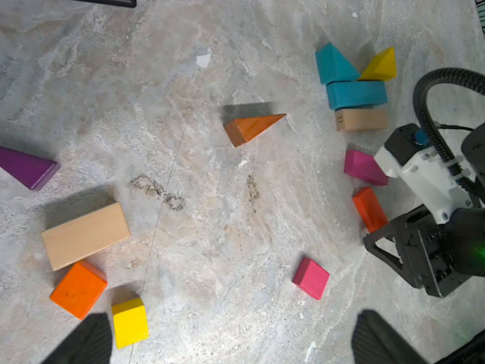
With the teal block @ column 334, row 68 as reference, camera depth of the beige block @ column 85, row 235: closer.
As seen in the photo, from the gripper the beige block @ column 85, row 235 is off to the left.
As viewed by the camera, the gripper fingers sit, relative to the orange block @ column 81, row 287, on the right.
Moving the teal block @ column 334, row 68 over to the orange block @ column 81, row 287 requires a horizontal shift in the frame to the left.
